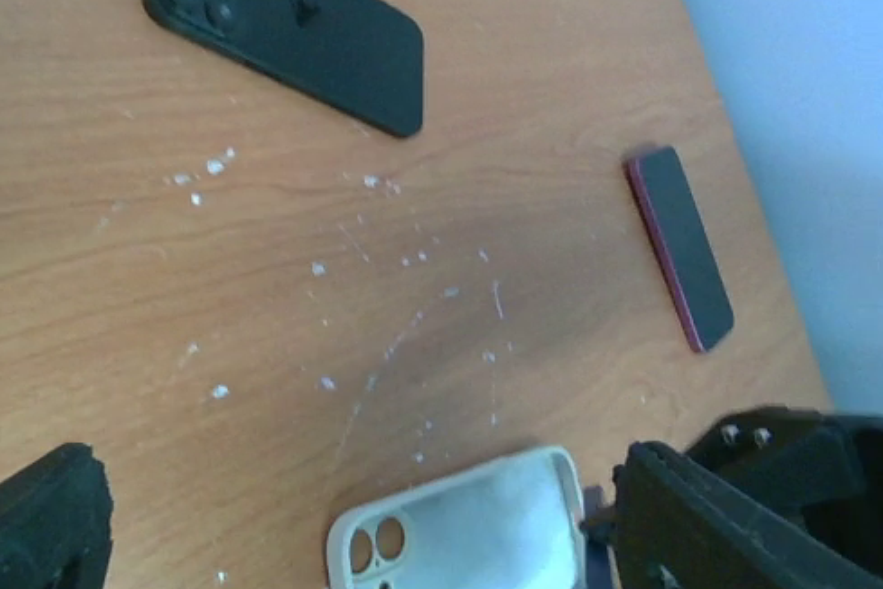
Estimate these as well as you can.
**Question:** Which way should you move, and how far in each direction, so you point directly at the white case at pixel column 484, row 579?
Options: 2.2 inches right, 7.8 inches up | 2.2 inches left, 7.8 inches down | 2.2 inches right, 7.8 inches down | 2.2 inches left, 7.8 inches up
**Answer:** 2.2 inches right, 7.8 inches down

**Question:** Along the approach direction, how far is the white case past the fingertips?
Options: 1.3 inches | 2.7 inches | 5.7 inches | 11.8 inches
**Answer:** 5.7 inches

